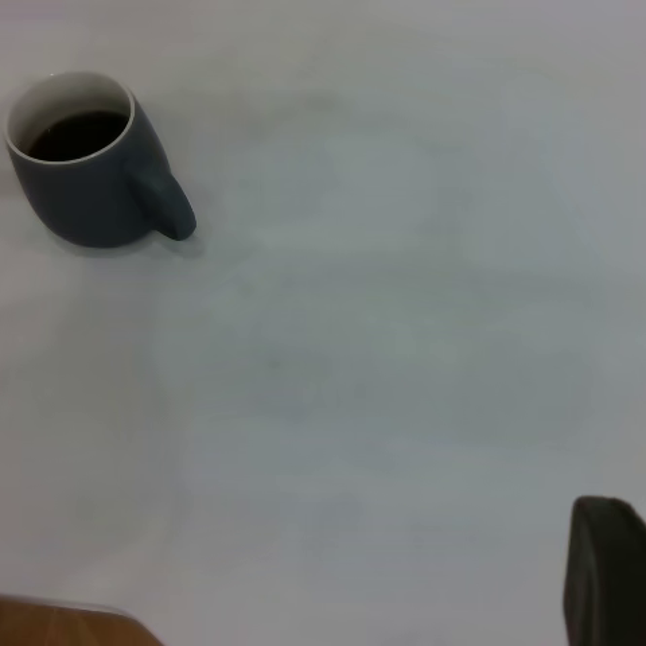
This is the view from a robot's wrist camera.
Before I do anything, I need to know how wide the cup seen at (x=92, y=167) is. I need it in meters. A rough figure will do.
My estimate is 0.09 meters.

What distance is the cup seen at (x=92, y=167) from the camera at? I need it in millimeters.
506 millimeters or so.

